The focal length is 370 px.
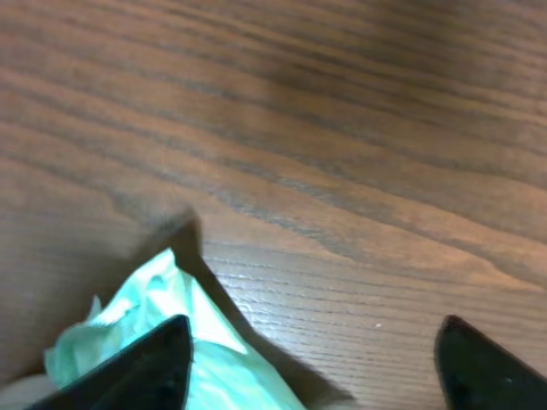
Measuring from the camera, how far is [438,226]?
0.542 ft

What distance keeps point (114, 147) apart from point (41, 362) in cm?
10.3

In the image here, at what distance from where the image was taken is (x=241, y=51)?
0.507 ft

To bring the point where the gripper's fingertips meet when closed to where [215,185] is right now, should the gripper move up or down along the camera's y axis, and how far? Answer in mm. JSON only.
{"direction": "up", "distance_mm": 42}

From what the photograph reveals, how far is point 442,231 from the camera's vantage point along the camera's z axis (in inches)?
6.52

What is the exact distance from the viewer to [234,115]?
0.521 feet

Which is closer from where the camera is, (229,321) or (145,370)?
(145,370)

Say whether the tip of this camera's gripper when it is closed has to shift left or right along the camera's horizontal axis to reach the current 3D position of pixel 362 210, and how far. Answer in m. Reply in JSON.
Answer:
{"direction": "right", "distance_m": 0.032}

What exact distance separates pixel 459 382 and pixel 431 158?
10.8cm

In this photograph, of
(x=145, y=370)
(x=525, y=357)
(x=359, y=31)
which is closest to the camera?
(x=145, y=370)

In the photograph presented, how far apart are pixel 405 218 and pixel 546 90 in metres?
0.086

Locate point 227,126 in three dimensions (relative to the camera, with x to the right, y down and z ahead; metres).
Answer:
(-0.019, -0.033, 0.159)

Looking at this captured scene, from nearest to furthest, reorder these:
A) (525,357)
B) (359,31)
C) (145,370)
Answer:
1. (145,370)
2. (359,31)
3. (525,357)

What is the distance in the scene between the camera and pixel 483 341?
0.073 metres

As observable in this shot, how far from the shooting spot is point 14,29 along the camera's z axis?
154 mm

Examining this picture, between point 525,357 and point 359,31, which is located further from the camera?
point 525,357

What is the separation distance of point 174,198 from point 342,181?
7.3 cm

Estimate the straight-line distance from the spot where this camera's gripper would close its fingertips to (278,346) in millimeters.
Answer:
87

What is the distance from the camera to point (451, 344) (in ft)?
0.267

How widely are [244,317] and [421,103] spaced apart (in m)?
0.125

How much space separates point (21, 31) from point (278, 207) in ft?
0.402

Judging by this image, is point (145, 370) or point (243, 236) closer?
point (145, 370)

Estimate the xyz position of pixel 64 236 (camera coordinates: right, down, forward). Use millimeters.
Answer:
(-89, 13, 167)

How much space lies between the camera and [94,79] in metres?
0.157

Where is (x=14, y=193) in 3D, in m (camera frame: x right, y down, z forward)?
(-0.107, -0.005, 0.164)

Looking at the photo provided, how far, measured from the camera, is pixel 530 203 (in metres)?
0.163

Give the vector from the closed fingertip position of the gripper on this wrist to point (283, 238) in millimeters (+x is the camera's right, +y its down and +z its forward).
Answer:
(-4, -19, 72)
